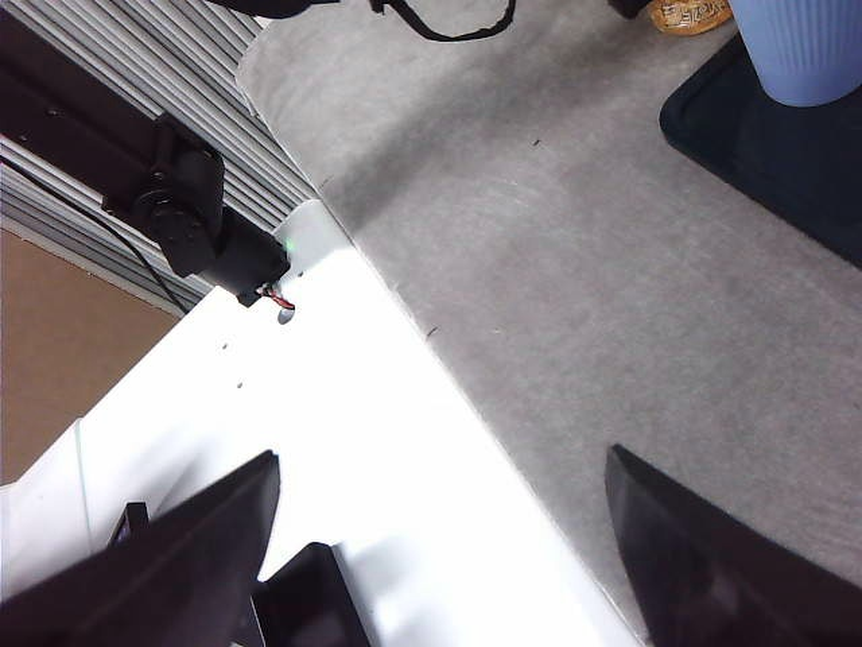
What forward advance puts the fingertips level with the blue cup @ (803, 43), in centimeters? 21.5 centimeters
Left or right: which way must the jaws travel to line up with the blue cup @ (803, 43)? Right
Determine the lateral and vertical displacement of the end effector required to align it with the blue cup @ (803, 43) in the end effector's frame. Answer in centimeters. Right by 17.2 centimeters / up by 9.1 centimeters
